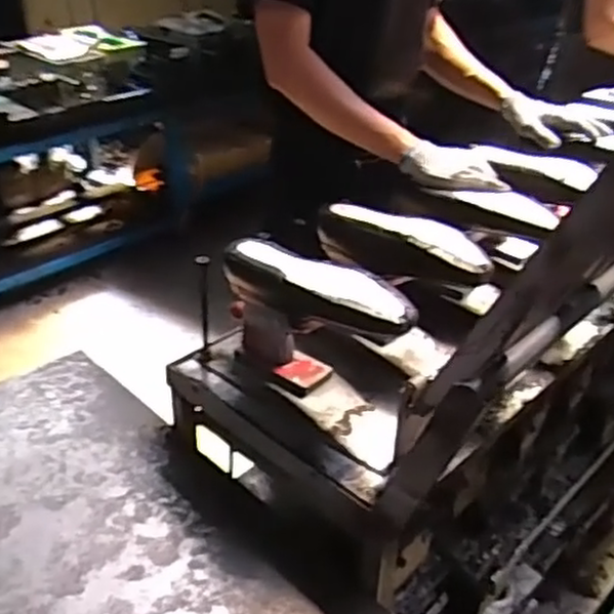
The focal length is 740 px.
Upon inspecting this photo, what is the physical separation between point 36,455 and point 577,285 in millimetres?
742

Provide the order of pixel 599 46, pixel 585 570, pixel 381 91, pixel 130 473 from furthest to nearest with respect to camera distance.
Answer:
pixel 599 46 > pixel 585 570 > pixel 381 91 > pixel 130 473

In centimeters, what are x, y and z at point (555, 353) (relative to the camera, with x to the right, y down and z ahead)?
(37.4, 6.9, 110.6)

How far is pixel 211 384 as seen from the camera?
3.356 ft

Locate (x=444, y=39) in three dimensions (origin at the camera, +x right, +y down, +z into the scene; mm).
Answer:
(275, -536, 1460)

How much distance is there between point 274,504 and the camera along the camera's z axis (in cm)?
104.8

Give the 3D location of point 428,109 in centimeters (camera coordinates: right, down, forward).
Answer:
(24.7, -40.0, 147.6)

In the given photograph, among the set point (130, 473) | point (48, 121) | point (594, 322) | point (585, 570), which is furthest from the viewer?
point (48, 121)

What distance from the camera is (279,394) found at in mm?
995

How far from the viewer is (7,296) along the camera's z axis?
2.67 m

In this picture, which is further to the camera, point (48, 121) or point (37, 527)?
point (48, 121)

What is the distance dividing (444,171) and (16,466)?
761mm

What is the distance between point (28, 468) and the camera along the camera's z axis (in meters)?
1.01

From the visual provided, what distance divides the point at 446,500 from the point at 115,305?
1.88 metres

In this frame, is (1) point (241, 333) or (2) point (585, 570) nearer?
(1) point (241, 333)

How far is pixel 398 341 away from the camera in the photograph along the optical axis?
43.20 inches

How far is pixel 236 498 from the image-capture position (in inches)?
40.85

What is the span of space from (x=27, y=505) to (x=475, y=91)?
3.512 feet

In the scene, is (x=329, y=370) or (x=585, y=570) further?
(x=585, y=570)

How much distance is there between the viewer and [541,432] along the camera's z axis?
4.125ft

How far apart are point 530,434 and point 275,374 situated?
45.4 centimetres

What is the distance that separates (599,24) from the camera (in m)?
1.75

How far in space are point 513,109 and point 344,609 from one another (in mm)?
969
